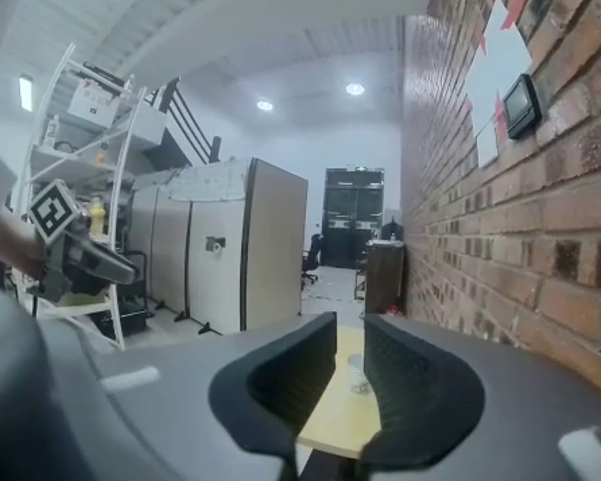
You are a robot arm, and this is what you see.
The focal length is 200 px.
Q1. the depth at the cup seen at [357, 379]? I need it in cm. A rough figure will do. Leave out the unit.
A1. 48

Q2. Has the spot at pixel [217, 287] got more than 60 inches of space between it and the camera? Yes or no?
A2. yes

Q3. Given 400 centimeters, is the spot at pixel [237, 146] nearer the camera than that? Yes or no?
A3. no

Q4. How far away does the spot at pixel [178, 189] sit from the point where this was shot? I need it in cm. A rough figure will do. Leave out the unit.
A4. 245

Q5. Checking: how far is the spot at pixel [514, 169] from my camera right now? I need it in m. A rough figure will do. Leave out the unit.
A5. 0.22

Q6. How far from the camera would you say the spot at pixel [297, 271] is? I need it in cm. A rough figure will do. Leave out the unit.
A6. 259

